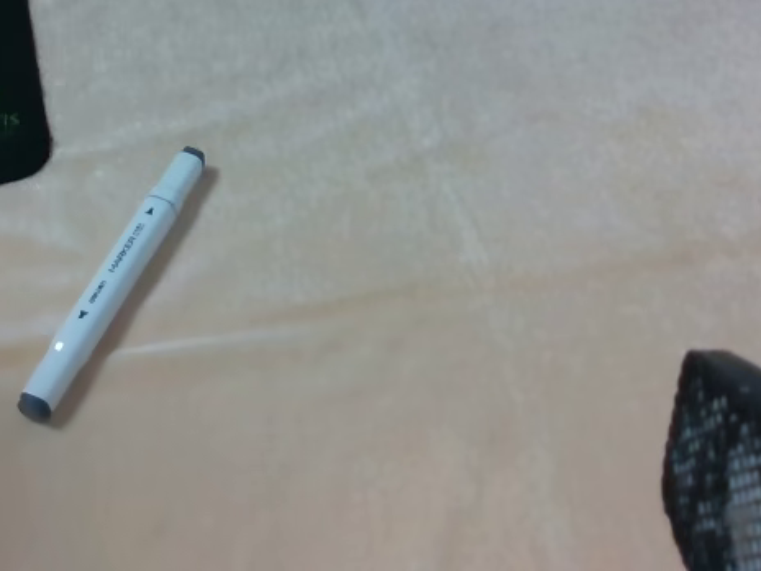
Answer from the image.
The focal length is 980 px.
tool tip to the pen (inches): 12
